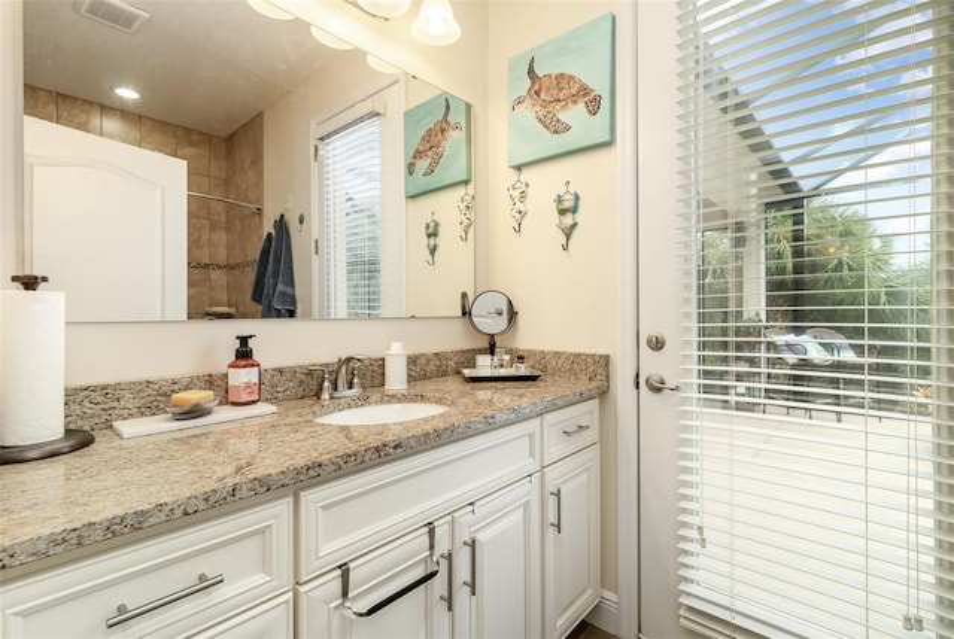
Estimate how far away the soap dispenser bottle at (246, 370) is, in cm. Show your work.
Edge pixels: (244, 334), (244, 406)
True span: about 18.4 cm
Apparent span = 406 - 334 = 72 px
Focal length: about 430 px
Distance from the camera = focal length * true span / apparent span = 430 * 18.4 / 72 = 109.9 cm
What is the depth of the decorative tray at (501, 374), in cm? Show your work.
Edge pixels: (462, 375), (541, 375)
True span: about 28.4 cm
Apparent span = 541 - 462 = 79 px
Distance from the camera = focal length * true span / apparent span = 430 * 28.4 / 79 = 154.6 cm
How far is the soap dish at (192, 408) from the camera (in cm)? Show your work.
Edge pixels: (168, 412), (216, 405)
True span: about 11.0 cm
Apparent span = sqrt((216 - 168)^2 + (412 - 405)^2) = 49 px
Distance from the camera = focal length * true span / apparent span = 430 * 11.0 / 49 = 96.5 cm
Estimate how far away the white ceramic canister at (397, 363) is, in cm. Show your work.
Edge pixels: (396, 341), (396, 392)
True span: about 17.1 cm
Apparent span = 392 - 341 = 51 px
Distance from the camera = focal length * true span / apparent span = 430 * 17.1 / 51 = 144.2 cm
